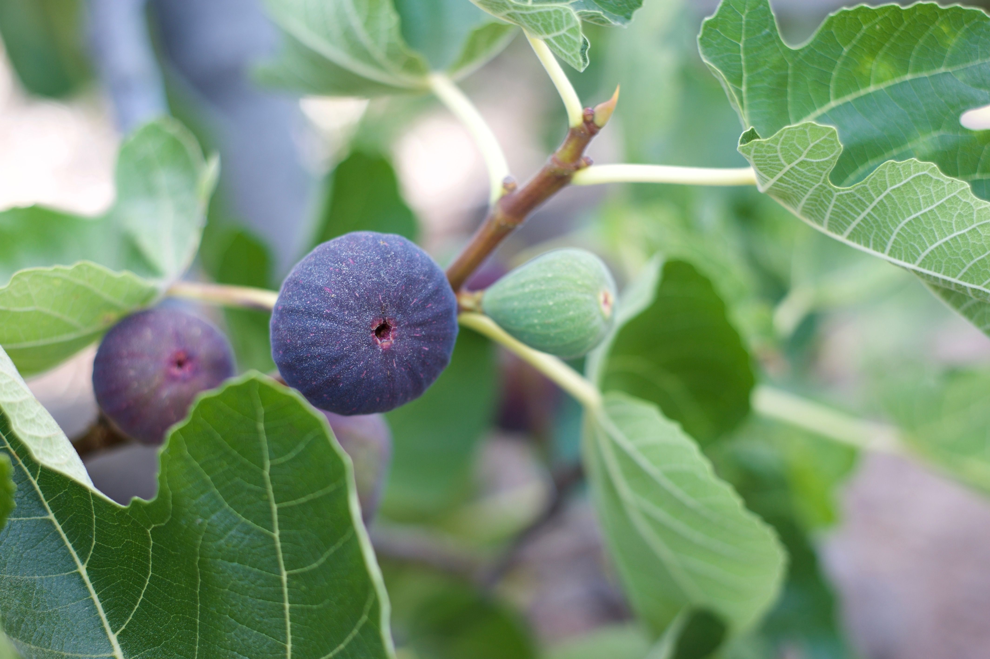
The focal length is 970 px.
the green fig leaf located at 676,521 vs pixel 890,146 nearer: Pixel 890,146
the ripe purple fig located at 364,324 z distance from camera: 19.8 cm
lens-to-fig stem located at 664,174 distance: 22.0 cm
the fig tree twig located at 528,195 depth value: 22.1 cm
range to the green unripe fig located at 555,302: 21.8 cm
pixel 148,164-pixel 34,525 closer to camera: Pixel 34,525
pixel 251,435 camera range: 19.1 cm
